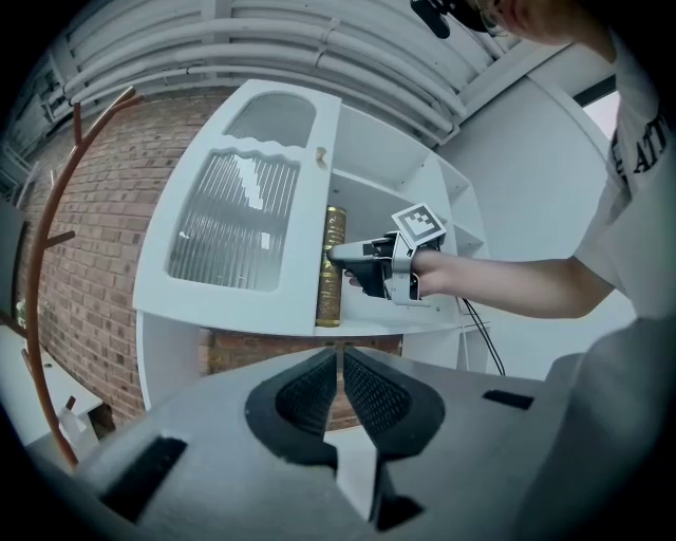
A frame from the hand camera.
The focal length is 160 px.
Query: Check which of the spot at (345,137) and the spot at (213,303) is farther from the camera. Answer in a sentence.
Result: Comparing the spot at (213,303) and the spot at (345,137), the more distant object is the spot at (345,137).
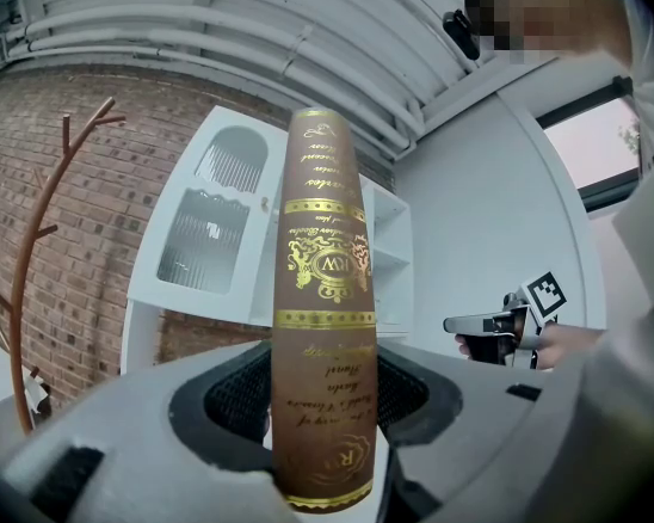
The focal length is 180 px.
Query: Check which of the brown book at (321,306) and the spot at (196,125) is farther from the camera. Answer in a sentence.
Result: Comparing the spot at (196,125) and the brown book at (321,306), the more distant object is the spot at (196,125).
